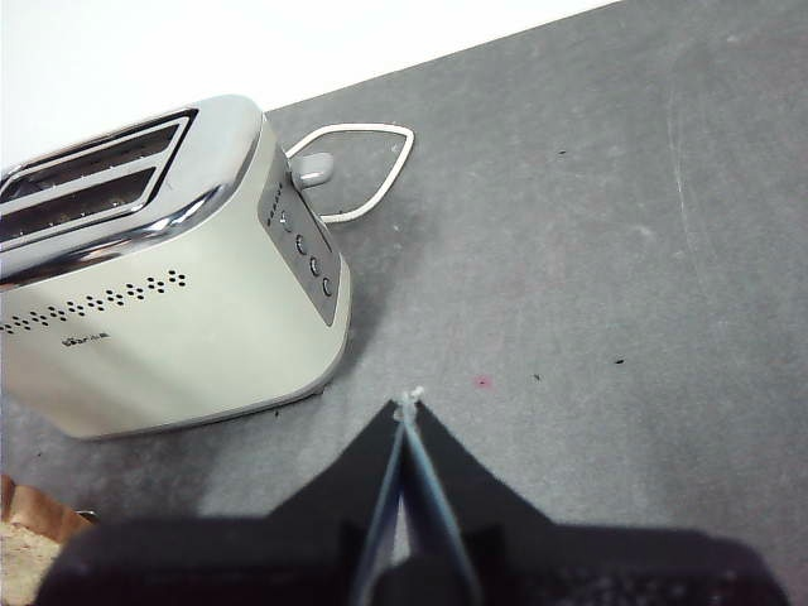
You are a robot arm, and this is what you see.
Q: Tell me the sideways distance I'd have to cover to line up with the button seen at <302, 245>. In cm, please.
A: 7.4 cm left
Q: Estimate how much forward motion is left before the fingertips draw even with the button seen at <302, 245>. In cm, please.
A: about 25.3 cm
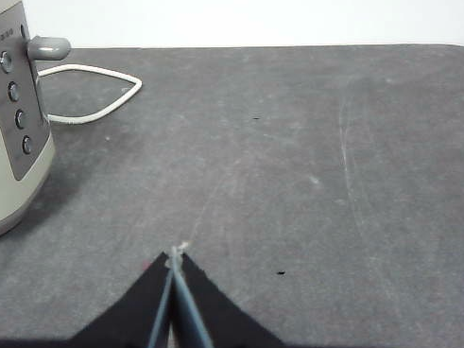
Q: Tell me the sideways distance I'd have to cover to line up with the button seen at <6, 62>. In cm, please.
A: 11.6 cm left
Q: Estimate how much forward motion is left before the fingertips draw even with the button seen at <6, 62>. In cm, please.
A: about 17.9 cm
